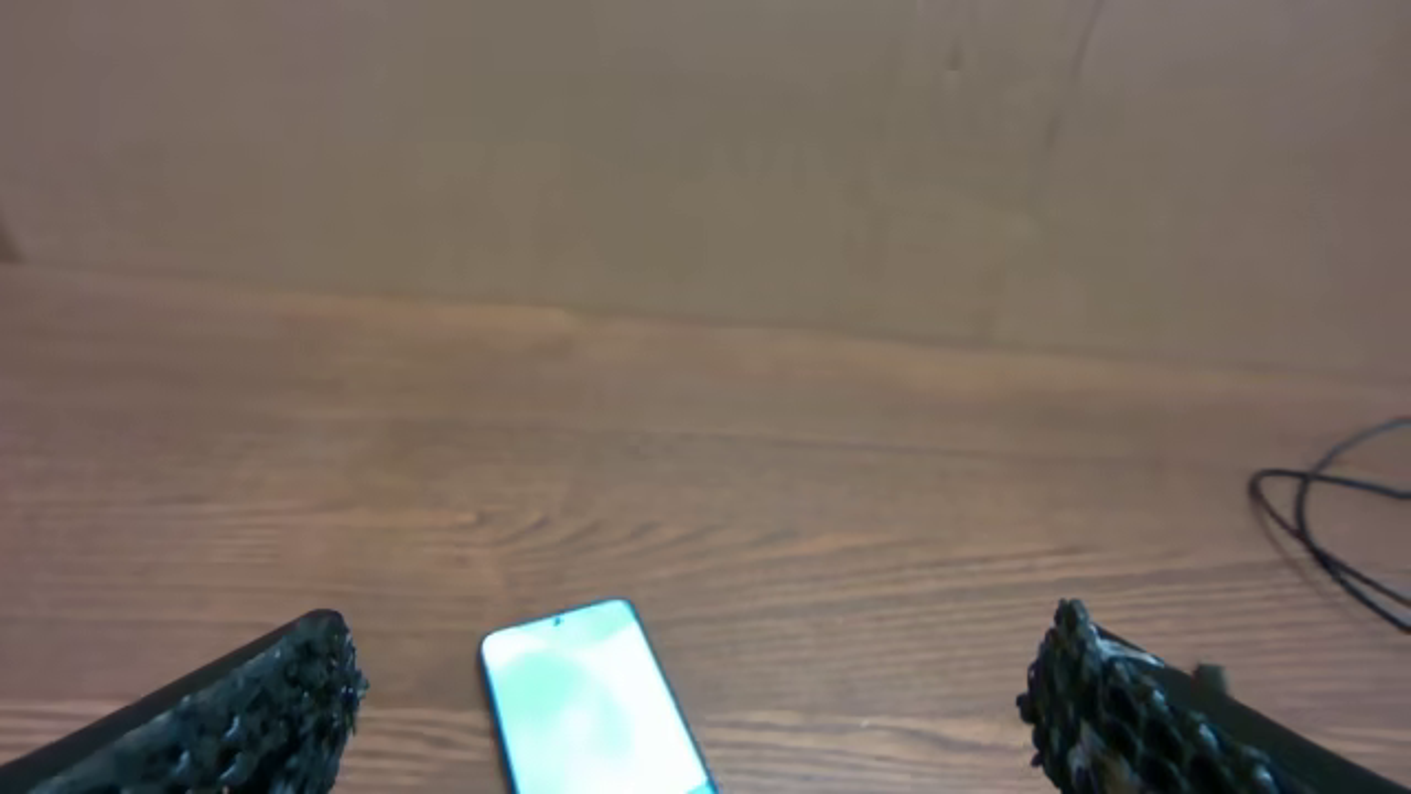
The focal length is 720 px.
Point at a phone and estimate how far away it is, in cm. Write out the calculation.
Pixel: (596, 735)
Edges: (502, 740), (671, 693)
Size in the image = √((671 - 502)² + (740 - 693)²) = 175 px
Physical size ≈ 7.4 cm
Depth = focal length × physical size / size in the image = 720 × 7.4 / 175 = 30.4 cm
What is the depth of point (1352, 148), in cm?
57.6
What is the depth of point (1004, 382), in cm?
60.6
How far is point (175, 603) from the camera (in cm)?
33.4
